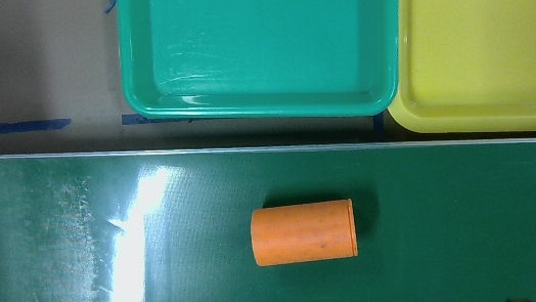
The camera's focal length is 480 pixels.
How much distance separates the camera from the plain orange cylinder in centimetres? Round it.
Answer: 38 cm
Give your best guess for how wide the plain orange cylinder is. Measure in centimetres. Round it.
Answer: 4 cm
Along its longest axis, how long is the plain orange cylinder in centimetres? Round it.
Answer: 8 cm
